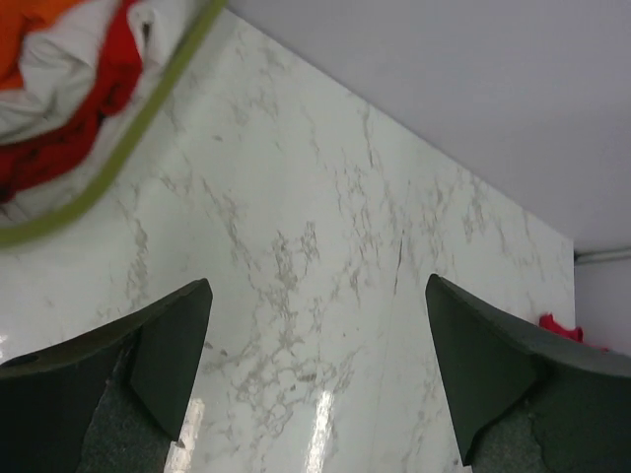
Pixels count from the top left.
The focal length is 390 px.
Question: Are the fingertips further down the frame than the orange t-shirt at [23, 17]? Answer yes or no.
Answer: yes

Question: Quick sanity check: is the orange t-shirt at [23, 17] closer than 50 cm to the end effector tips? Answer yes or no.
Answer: yes

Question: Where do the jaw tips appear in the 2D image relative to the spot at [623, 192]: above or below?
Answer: below

